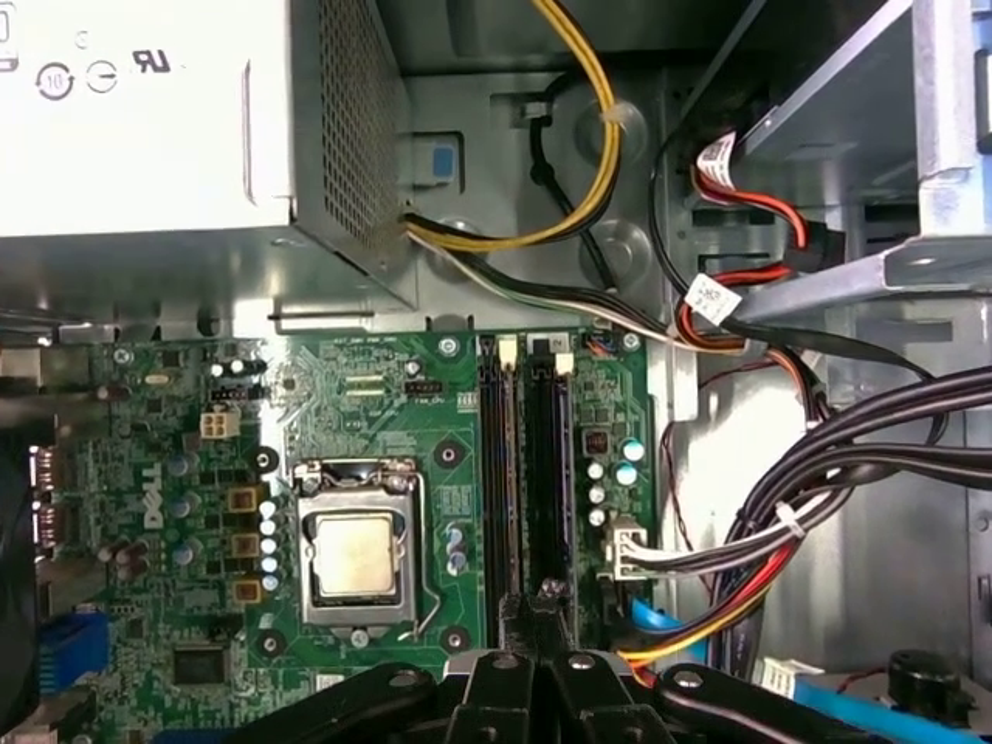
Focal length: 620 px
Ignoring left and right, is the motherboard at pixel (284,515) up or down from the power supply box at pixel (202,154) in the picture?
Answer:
down
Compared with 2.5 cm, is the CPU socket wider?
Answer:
yes
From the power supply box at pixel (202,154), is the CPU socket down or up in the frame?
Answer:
down
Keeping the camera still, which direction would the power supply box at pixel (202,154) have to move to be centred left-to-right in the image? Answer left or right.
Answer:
right
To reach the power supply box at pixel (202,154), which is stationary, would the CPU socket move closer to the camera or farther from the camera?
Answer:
closer
